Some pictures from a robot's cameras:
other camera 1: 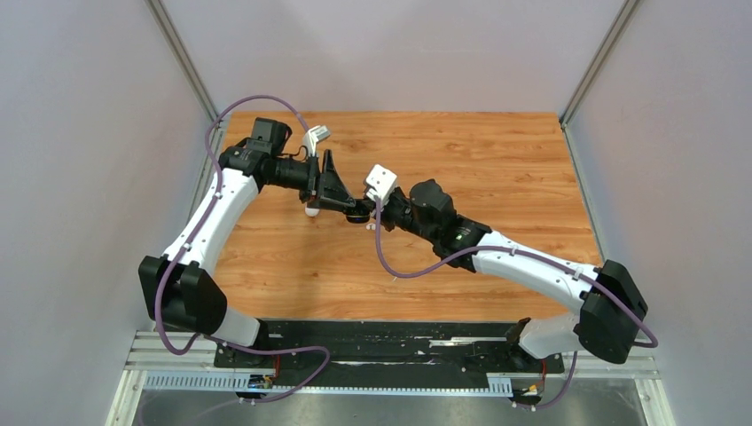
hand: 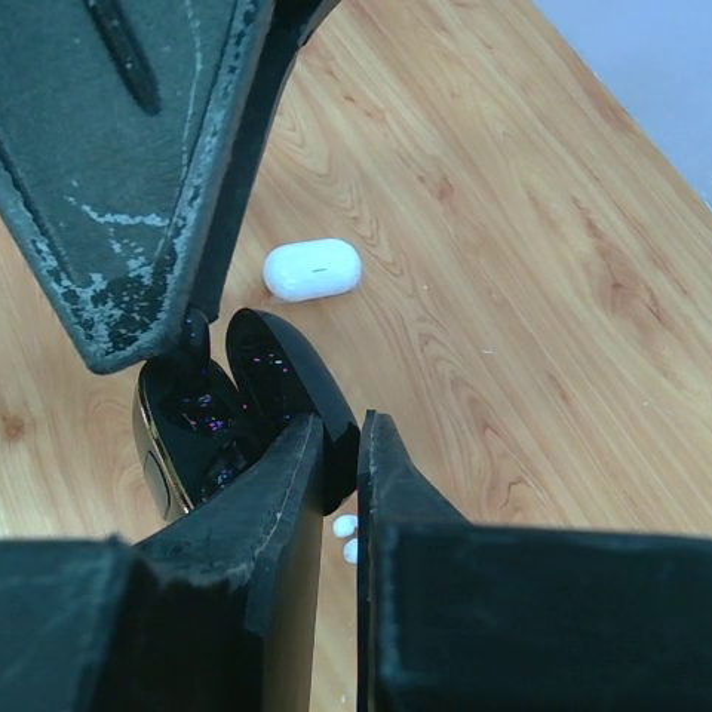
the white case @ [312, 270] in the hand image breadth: 4.0 cm
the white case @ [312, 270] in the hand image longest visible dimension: 6.7 cm
